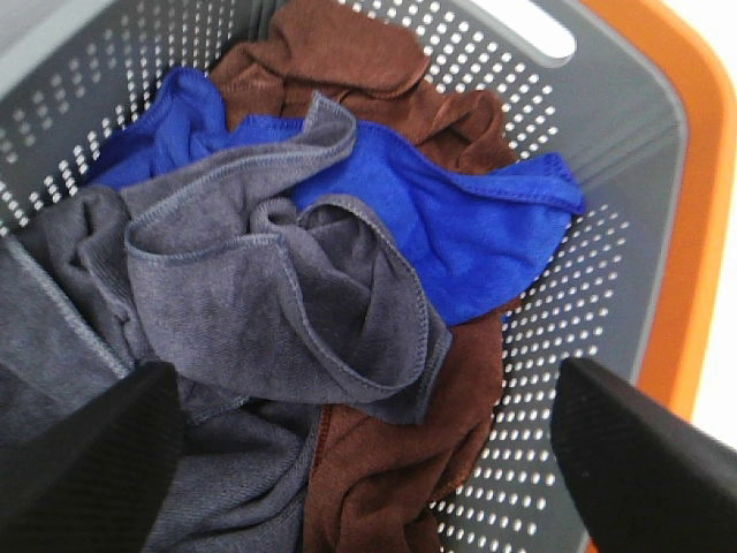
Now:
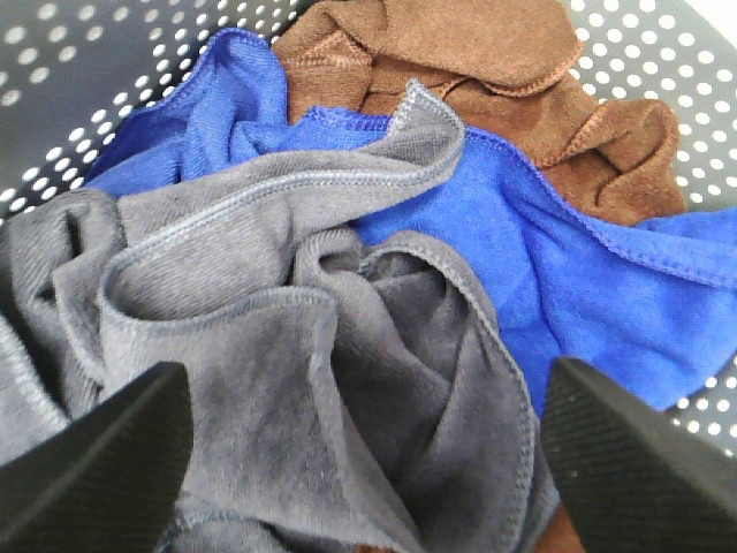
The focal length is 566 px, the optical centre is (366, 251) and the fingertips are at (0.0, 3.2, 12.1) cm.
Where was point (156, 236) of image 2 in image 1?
[154, 207]
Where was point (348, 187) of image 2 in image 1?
[282, 164]
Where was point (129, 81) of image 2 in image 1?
[111, 109]
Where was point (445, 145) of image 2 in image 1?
[344, 133]
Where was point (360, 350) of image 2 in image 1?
[306, 272]
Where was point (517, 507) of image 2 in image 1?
[421, 351]
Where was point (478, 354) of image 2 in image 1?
[386, 267]
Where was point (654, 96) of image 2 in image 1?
[482, 87]
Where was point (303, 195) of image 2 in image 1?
[251, 173]
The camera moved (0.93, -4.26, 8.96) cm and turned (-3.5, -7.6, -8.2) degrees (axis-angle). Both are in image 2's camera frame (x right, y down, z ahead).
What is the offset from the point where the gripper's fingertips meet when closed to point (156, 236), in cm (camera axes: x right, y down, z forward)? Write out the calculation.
Same point in image 1: (154, 207)
Lens distortion: small
With the camera's turn undone = (154, 207) rotated by (3.5, 7.6, 8.2) degrees = (245, 151)
Parallax in x = 245 - 156 = 89 px
Pixels from centre = 245 - 366 = -121 px
Depth = (focal length · move right - pixels from centre · move ahead) / parallax = (566 · 0.93 - (-121) · 8.96) / 89 = (526.38 - (-1084.16)) / 89 = 1610.54 / 89 = 18.1 cm
Right of the camera = (x - centre x) · depth / focal length = (156 - 366) · 18.1 / 566 = -6.7 cm
Down from the camera = (y - centre y) · depth / focal length = (236 - 251) · 18.1 / 566 = -0.5 cm
From the fingertips = (right, down, depth) - fingertips = (-6.7, -0.5, 18.1) - (0.0, 3.2, 12.1) = (-6.7, -3.7, 6.0) cm
If I closed now, would that point be between the fingertips? no
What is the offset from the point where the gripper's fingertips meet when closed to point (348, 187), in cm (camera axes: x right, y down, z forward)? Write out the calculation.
Same point in image 1: (282, 164)
Lens distortion: small
With the camera's turn undone = (282, 164) rotated by (3.5, 7.6, 8.2) degrees = (373, 123)
Parallax in y = 123 - 187 = -64 px
Pixels from centre = 123 - 251 = -128 px
Depth = (focal length · move down - pixels from centre · move ahead) / parallax = (566 · (-4.26) - (-128) · 8.96) / (-64) = (-2411.16 - (-1146.88)) / (-64) = -1264.28 / (-64) = 19.8 cm
Right of the camera = (x - centre x) · depth / focal length = (348 - 366) · 19.8 / 566 = -0.6 cm
Down from the camera = (y - centre y) · depth / focal length = (187 - 251) · 19.8 / 566 = -2.2 cm
From the fingertips = (right, down, depth) - fingertips = (-0.6, -2.2, 19.8) - (0.0, 3.2, 12.1) = (-0.6, -5.4, 7.7) cm
If I closed now, would that point be between the fingertips? no
